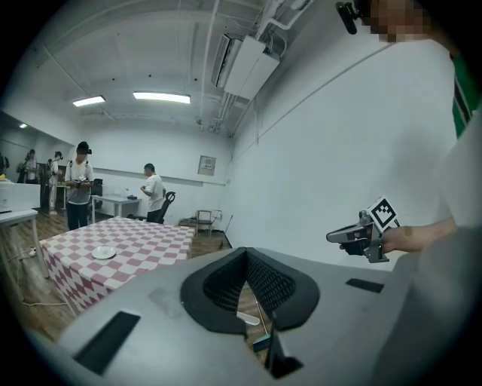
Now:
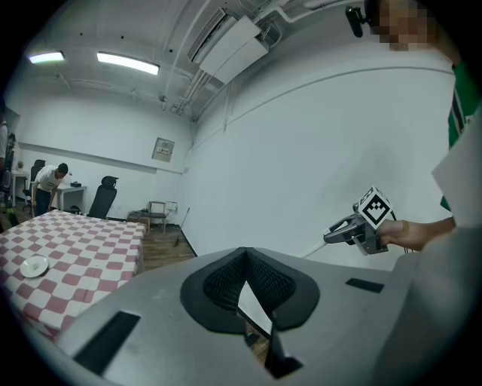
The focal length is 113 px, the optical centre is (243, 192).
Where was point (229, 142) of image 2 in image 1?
[263, 154]
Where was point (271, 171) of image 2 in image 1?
[301, 177]
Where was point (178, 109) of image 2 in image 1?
[215, 129]
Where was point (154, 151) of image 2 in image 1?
[199, 168]
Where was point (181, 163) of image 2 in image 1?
[223, 176]
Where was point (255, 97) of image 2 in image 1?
[279, 108]
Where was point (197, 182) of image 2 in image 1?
[239, 191]
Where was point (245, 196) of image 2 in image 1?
[280, 202]
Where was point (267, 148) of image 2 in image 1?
[296, 155]
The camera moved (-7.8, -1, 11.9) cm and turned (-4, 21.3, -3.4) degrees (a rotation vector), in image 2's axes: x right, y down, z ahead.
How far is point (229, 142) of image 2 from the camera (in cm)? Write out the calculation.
Same point in image 1: (263, 154)
Lens distortion: small
Corrected for the turn = (263, 154) rotated by (4, -21.3, 3.4) degrees = (223, 145)
Disparity in x = 223 - 229 = -6 px, too small to triangulate
Estimated depth ≈ 137.5 cm
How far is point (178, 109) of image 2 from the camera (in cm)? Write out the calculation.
Same point in image 1: (215, 129)
Lens distortion: too large to triangulate
Estimated depth ≈ 227.1 cm
